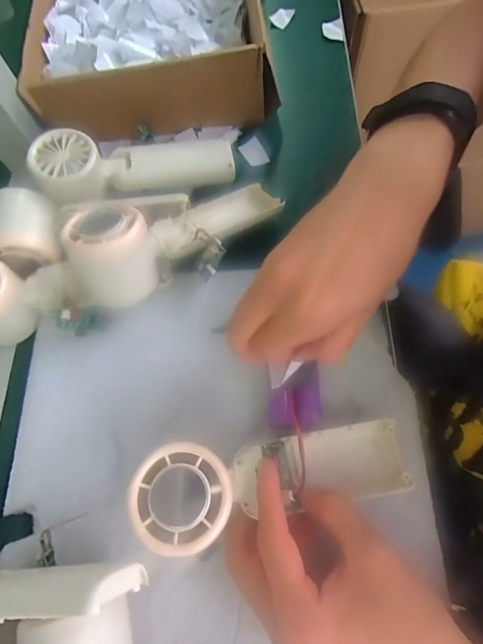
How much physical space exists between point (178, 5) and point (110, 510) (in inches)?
18.61

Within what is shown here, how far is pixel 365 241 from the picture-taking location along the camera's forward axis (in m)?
0.189

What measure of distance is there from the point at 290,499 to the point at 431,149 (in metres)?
0.210

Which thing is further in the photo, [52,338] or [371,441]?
[52,338]

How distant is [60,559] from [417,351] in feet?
0.975

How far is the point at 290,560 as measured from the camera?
0.603 ft

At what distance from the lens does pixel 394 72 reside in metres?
0.624

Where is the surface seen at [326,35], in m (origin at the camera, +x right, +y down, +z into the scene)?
(0.091, -0.307, 0.400)

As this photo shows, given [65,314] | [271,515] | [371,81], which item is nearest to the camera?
[271,515]

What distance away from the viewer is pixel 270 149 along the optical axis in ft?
1.165

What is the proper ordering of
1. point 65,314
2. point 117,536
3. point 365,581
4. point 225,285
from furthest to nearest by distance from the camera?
point 225,285 → point 65,314 → point 117,536 → point 365,581

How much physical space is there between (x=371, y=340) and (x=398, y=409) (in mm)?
53

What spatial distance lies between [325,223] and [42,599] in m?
0.233

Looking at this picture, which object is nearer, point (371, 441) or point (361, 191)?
point (361, 191)

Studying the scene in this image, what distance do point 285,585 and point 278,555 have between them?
0.013 m

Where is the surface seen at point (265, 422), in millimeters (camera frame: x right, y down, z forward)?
(16, 68, 254)

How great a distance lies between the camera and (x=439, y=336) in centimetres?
32.4

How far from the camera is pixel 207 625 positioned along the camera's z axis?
0.224 m

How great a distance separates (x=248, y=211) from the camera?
12.20 inches

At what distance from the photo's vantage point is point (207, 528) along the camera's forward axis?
0.195m

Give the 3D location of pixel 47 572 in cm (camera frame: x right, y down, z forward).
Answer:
(-10.6, 13.7, 20.4)

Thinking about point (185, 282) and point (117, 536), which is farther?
point (185, 282)

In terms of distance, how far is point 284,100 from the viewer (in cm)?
39.9
